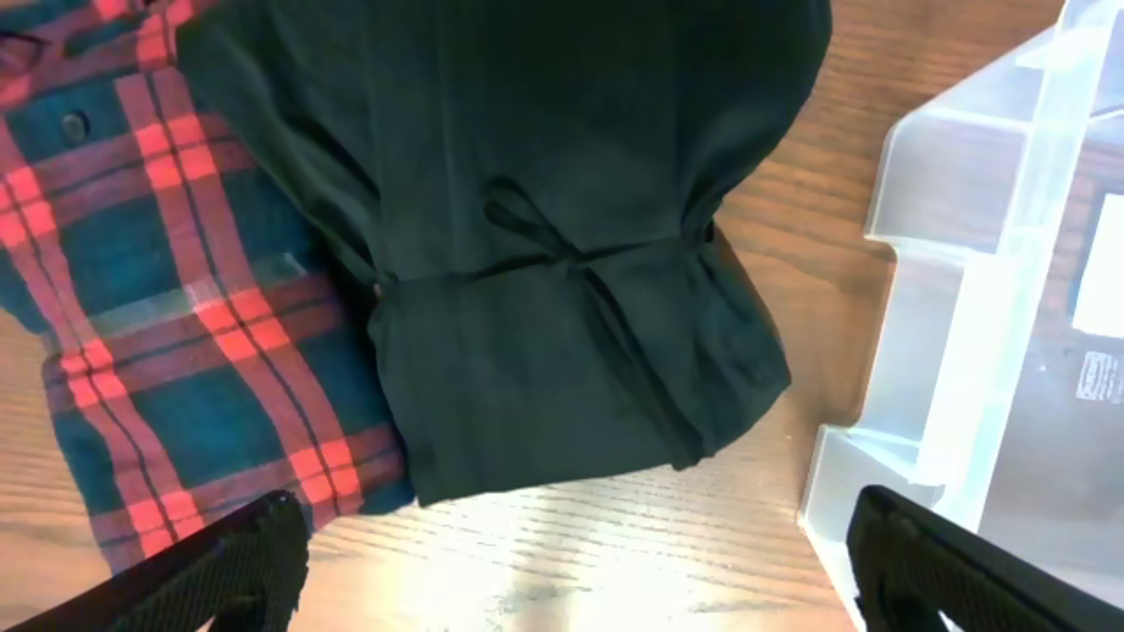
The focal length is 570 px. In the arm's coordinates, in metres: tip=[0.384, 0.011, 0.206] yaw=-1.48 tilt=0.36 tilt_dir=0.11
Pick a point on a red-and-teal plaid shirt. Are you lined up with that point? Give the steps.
Red-and-teal plaid shirt: pixel (158, 316)
Where the gripper would land: (565, 355)
Error right in the image ~ -0.181 m
Error up in the image ~ 0.017 m
Image right, in the arm's axes = (cos(yaw), sin(yaw)) = (cos(-1.48), sin(-1.48)) = (0.091, -0.996)
Image up, in the arm's axes = (-sin(yaw), cos(yaw)) = (0.996, 0.091)
Move = error right * image right + error up * image up = -0.181 * (0.091, -0.996) + 0.017 * (0.996, 0.091) = (0.000, 0.182) m
New position = tip + move = (0.384, 0.011) + (0.000, 0.182) = (0.384, 0.193) m
Length of the move = sqrt(0.000**2 + 0.182**2) = 0.182 m
Lined up (within 0.02 m)? 0.182 >= 0.02, so no
